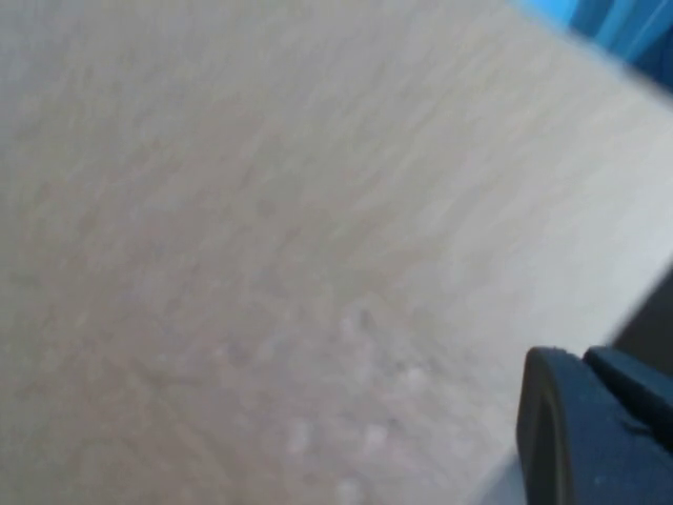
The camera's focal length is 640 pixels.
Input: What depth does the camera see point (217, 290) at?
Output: 37.9cm.
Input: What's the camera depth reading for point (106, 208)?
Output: 39.7cm or so.
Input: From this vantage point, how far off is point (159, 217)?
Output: 39.6cm, roughly.
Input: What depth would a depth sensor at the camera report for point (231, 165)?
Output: About 41.7cm from the camera.
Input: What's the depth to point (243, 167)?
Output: Roughly 41.7cm.
